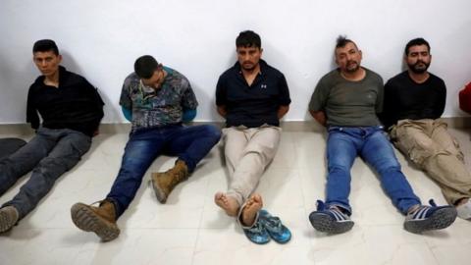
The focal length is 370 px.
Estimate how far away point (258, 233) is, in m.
1.573
